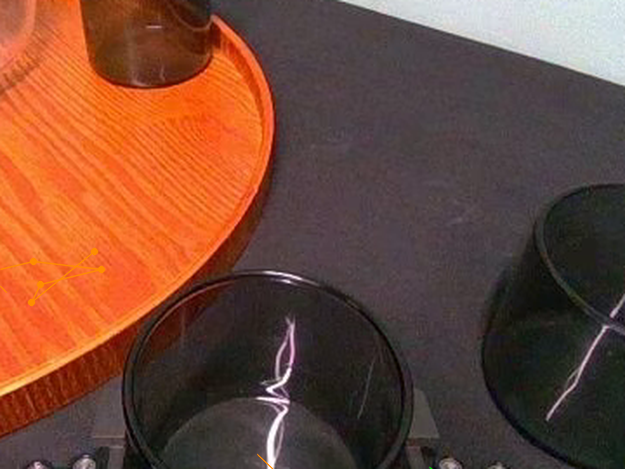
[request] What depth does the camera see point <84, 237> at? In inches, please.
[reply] around 10.0 inches
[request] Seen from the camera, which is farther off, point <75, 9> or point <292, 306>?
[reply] point <75, 9>
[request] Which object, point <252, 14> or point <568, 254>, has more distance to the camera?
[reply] point <252, 14>
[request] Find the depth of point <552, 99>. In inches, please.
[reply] around 14.2 inches
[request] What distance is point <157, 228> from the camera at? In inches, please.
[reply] around 10.3 inches
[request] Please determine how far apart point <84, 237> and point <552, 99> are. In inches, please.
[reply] around 9.6 inches
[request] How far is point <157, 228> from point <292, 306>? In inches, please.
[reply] around 3.7 inches
